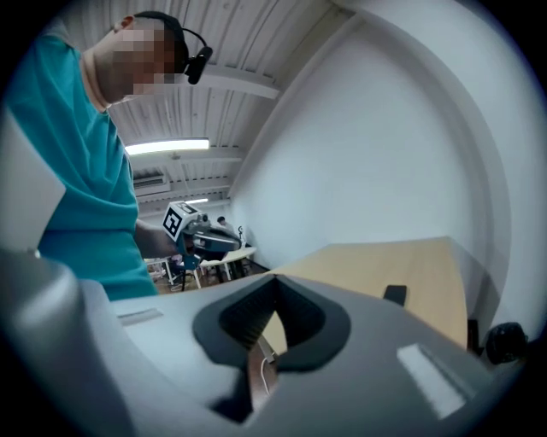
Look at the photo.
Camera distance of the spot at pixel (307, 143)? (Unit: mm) about 1254 mm
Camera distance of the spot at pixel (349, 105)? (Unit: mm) about 761 mm
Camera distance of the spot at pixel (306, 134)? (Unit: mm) about 1235 mm
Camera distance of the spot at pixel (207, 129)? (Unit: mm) about 1865 mm
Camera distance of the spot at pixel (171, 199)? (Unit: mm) about 4256 mm
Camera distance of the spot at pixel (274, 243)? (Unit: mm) about 2296 mm
